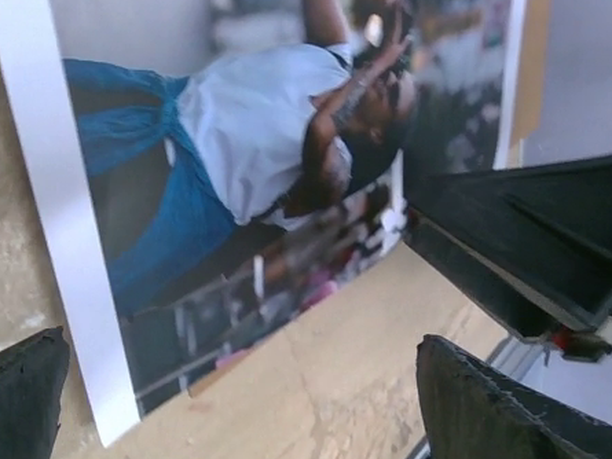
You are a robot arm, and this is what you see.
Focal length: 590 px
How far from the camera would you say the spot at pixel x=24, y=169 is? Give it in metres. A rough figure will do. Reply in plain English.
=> 0.16 m, roughly.
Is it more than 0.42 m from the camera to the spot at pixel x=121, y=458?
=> No
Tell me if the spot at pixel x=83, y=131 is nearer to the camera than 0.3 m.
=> Yes
